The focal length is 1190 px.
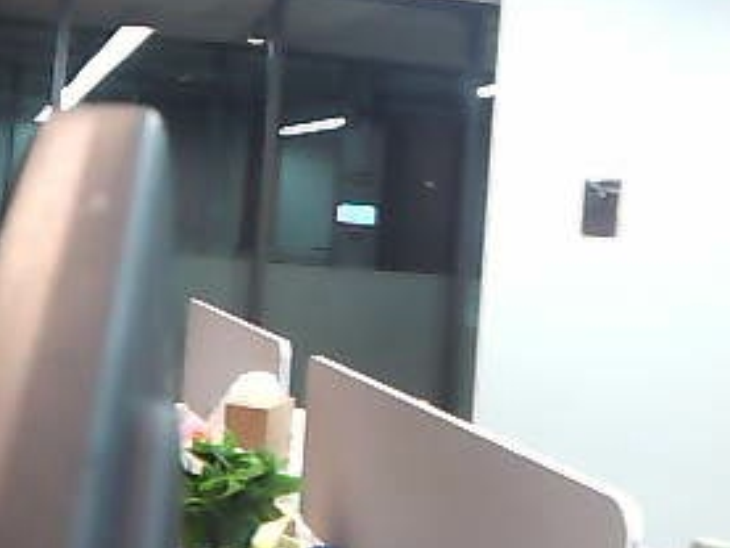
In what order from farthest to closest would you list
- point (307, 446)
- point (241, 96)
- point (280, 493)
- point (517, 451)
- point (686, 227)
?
point (241, 96) > point (686, 227) > point (307, 446) > point (280, 493) > point (517, 451)

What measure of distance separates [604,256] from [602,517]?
2718 mm

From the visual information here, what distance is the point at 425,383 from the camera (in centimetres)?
565.0

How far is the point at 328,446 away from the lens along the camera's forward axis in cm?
222.5

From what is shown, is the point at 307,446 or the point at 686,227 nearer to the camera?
the point at 307,446

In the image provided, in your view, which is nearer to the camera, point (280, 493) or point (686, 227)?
point (280, 493)

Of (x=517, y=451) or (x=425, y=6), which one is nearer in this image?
(x=517, y=451)

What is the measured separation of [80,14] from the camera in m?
5.379

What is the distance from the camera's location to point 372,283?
223.46 inches

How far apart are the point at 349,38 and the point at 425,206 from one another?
0.890m

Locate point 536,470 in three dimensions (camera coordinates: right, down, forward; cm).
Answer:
(20.0, 23.1, 148.8)

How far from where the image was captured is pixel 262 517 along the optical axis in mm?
1719

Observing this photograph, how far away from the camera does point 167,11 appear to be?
5526 millimetres

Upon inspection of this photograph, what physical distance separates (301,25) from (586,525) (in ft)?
15.024

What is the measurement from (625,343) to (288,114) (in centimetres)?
226.6

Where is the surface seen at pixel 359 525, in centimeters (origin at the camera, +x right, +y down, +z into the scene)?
(-1.2, 41.7, 205.2)

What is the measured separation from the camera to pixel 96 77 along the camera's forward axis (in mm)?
5411

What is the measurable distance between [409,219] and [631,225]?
187.5 centimetres

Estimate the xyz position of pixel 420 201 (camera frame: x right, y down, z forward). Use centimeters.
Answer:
(26.1, -34.5, 574.5)

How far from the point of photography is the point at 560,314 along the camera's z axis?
4066 mm

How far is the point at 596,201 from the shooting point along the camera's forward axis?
4.018 meters

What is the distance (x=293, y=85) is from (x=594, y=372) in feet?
7.548

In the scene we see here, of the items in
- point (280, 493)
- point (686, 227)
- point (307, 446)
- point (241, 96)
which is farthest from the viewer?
point (241, 96)
